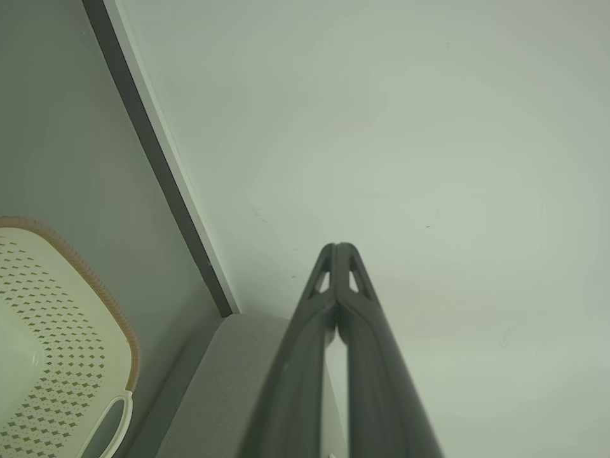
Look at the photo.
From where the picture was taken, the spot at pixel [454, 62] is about 49.5 centimetres away.
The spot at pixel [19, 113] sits 44.8 centimetres from the camera.
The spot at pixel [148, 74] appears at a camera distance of 58.7 centimetres.
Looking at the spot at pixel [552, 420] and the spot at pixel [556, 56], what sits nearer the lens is the spot at pixel [556, 56].
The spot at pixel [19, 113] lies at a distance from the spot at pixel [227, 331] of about 58.6 centimetres.
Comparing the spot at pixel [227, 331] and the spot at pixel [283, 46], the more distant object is the spot at pixel [227, 331].
